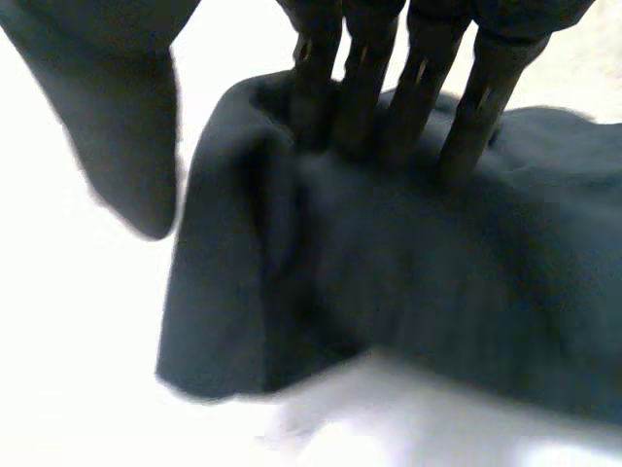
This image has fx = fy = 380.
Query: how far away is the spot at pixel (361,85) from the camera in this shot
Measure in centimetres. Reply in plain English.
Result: Maybe 12.8 centimeters.
